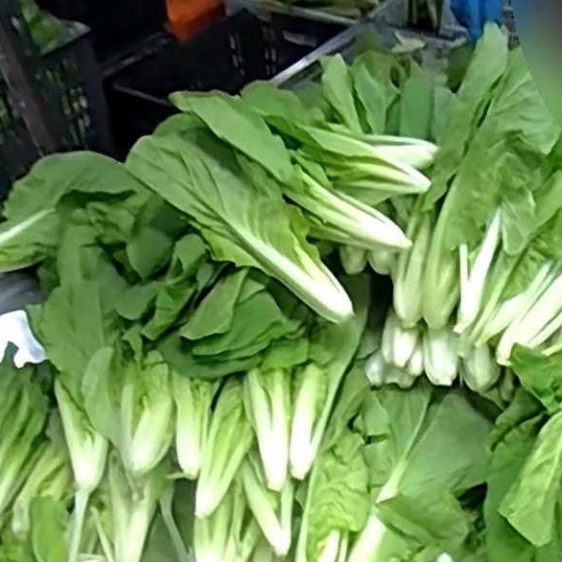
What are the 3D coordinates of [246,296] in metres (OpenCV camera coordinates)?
(-0.024, 0.011, 0.489)

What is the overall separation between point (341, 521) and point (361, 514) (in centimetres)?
1.6

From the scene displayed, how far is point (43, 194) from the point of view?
69.9 centimetres

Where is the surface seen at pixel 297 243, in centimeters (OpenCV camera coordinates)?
(1.1, -2.5, 46.6)

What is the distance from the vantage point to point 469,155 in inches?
16.68

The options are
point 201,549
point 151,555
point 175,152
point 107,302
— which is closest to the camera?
point 201,549

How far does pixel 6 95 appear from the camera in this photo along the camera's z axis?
1.320m

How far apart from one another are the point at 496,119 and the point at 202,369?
25.3 centimetres

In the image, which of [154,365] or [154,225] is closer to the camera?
[154,365]

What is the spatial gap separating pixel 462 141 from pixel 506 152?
0.027 meters

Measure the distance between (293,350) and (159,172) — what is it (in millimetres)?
169

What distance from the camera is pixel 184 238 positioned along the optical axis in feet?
1.679

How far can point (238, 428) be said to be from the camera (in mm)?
463

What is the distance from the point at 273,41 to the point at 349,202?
1.528 metres

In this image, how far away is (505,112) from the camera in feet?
1.359

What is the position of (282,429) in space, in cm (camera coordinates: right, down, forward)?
(0.1, 9.9, 46.0)

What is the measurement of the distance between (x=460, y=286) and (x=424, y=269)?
2.6cm

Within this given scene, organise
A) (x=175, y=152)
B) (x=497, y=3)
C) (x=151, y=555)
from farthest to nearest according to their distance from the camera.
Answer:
(x=497, y=3) > (x=175, y=152) > (x=151, y=555)

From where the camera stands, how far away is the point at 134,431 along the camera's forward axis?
451 millimetres

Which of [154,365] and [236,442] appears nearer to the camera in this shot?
[236,442]

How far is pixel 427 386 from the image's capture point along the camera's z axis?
0.473 m

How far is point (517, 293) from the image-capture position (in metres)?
0.424
